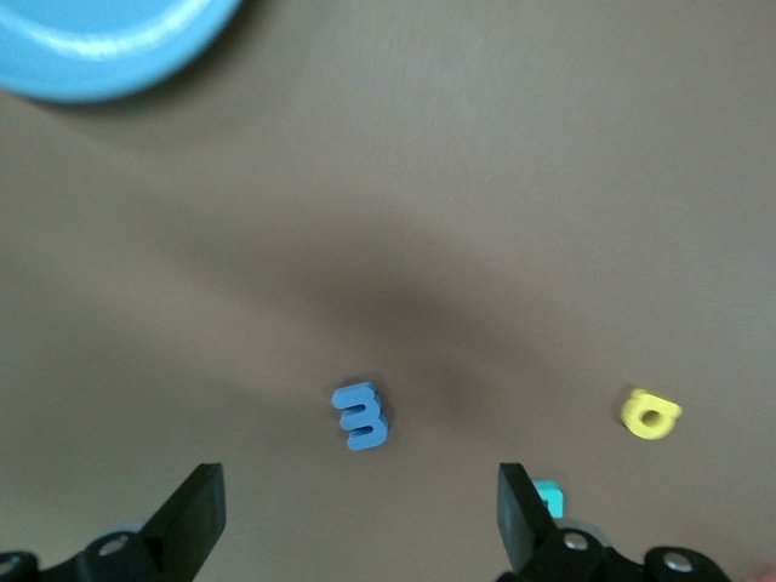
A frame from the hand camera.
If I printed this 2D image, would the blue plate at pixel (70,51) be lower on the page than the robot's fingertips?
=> no
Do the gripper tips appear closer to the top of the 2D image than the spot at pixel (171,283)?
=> no
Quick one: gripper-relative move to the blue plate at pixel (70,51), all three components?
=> 0.133 meters left, 0.167 meters up, 0.058 meters forward
